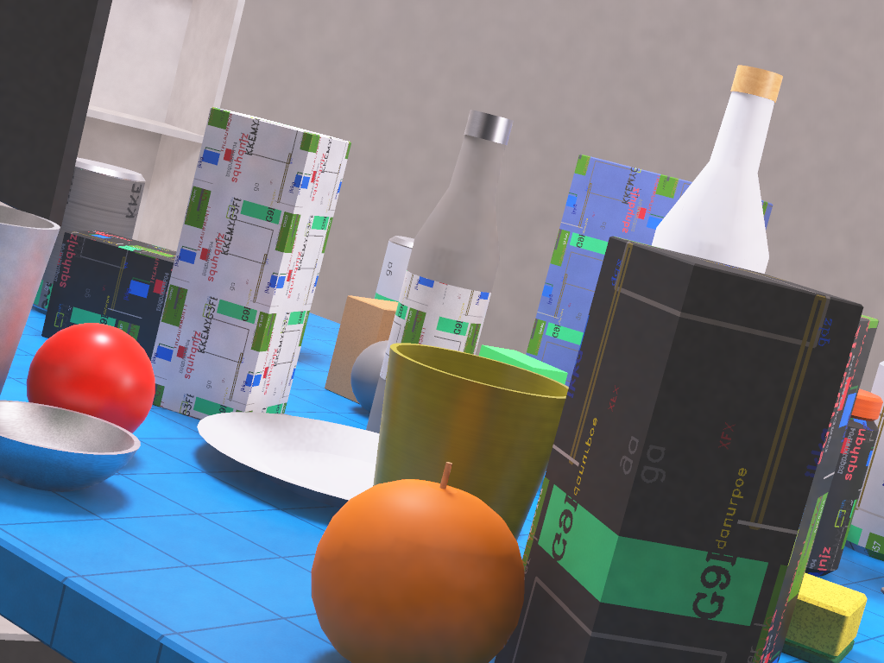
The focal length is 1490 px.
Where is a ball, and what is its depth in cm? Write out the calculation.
Pixel: (94, 375)
Edges: (35, 353), (155, 389)
Size in the image = √((155 − 35)² + (389 − 353)²) = 125 px
True size ≈ 6.4 cm
Distance = focal length × true size ÷ size in the image = 1490 × 6.4 ÷ 125 = 76.3 cm
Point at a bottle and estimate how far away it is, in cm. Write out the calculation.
Pixel: (453, 255)
Edges: (408, 267), (491, 288)
Size in the image = √((491 − 408)² + (288 − 267)²) = 86 px
True size ≈ 5.8 cm
Distance = focal length × true size ÷ size in the image = 1490 × 5.8 ÷ 86 = 100.5 cm
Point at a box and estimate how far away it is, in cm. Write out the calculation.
Pixel: (246, 266)
Edges: (175, 255), (314, 290)
Size in the image = √((314 − 175)² + (290 − 255)²) = 143 px
True size ≈ 9.4 cm
Distance = focal length × true size ÷ size in the image = 1490 × 9.4 ÷ 143 = 97.9 cm
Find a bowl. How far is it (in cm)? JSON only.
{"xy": [59, 434], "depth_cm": 75.2}
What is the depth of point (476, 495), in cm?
66.9
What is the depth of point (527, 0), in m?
4.167
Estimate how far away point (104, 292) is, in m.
1.059
